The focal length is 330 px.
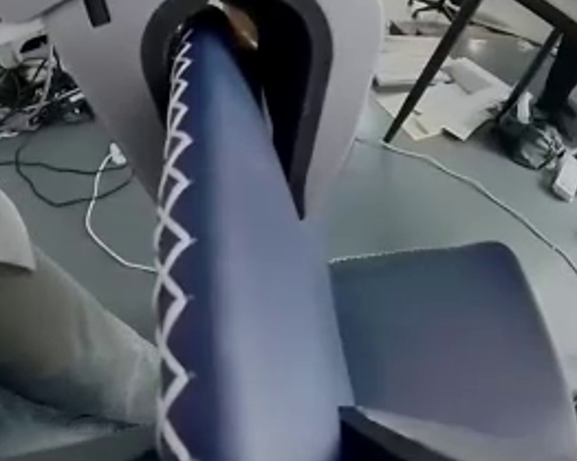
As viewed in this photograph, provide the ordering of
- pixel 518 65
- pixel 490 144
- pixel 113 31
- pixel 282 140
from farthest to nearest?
pixel 518 65, pixel 490 144, pixel 282 140, pixel 113 31

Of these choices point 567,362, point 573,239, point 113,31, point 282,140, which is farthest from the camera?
point 573,239

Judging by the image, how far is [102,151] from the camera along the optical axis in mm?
1214

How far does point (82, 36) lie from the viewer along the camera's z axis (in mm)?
97

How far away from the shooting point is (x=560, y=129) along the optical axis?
1335mm

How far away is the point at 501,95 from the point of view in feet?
4.773

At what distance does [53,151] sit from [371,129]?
1357 mm

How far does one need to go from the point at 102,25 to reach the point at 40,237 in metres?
1.222

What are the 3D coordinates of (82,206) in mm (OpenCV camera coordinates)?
(-738, -92, 1081)

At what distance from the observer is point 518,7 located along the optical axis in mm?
2858

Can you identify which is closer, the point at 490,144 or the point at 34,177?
the point at 34,177

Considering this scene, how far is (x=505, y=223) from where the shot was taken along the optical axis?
115.7 centimetres

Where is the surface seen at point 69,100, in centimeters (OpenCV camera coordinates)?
(-99.3, -60.0, 130.4)

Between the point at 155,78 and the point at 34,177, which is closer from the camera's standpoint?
the point at 155,78

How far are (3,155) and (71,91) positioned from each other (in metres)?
0.423

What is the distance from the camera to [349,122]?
0.126m

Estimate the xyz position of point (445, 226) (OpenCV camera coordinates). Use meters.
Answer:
(0.570, -0.019, 1.138)

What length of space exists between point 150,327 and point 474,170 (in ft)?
4.450

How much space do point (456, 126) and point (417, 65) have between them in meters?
0.555

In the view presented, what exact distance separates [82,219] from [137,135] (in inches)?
45.39

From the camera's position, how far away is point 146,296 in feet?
3.063

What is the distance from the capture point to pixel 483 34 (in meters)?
2.537

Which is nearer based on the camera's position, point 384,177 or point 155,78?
point 155,78
